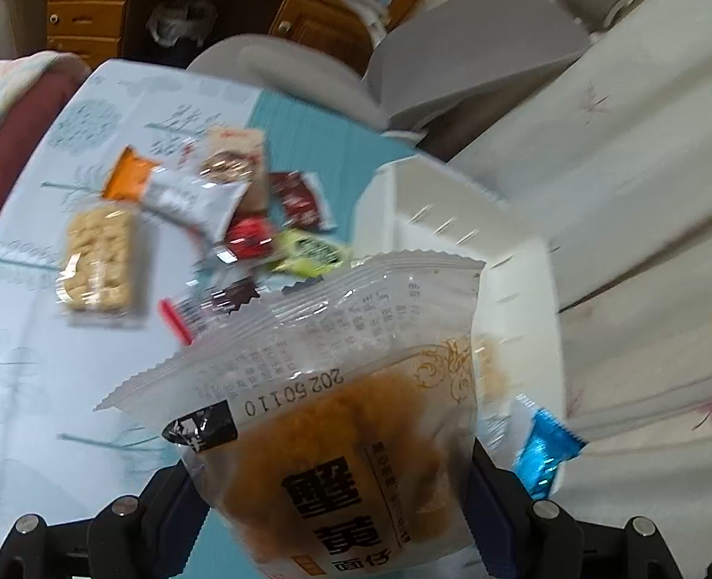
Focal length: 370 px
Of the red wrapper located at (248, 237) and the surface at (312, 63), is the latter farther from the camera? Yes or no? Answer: Yes
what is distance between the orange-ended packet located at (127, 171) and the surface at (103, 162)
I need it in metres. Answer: 0.054
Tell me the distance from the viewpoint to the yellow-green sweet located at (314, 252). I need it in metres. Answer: 0.343
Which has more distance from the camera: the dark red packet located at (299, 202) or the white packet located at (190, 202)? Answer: dark red packet
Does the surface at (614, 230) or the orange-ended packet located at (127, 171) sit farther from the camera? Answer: surface at (614, 230)
